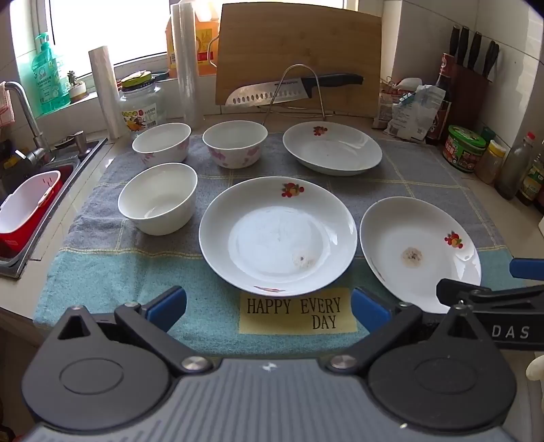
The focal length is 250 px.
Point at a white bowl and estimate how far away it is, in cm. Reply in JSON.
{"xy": [157, 200], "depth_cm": 33.4}
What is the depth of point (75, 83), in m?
0.491
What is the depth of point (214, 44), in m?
0.447
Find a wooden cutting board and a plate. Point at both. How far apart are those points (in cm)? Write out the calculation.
Wooden cutting board: at (263, 39), depth ~ 41.7 cm
Plate: at (280, 237), depth ~ 30.7 cm
Gap across the image ~ 40.3 cm
Depth gap = 41.7 - 30.7 = 11.0 cm
Straight-line distance = sqrt(gap across the image**2 + depth gap**2) = sqrt(40.3**2 + 11.0**2) = 41.8 cm
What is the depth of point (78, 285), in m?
0.254
